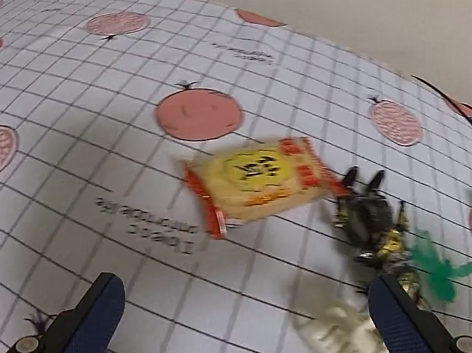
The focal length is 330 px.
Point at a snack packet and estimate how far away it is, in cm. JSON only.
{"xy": [259, 180], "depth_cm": 18.7}
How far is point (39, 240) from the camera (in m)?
0.16
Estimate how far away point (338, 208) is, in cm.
19.9
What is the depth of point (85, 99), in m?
0.23
